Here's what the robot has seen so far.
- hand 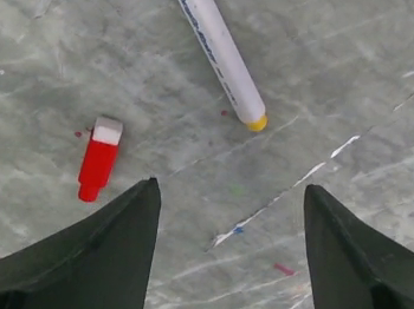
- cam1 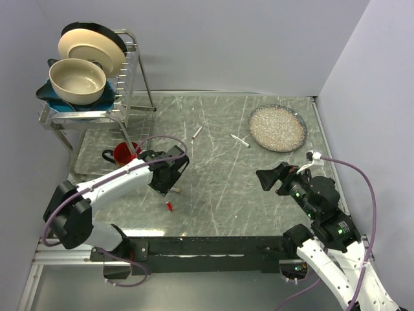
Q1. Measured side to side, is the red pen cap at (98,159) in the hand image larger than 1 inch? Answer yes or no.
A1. no

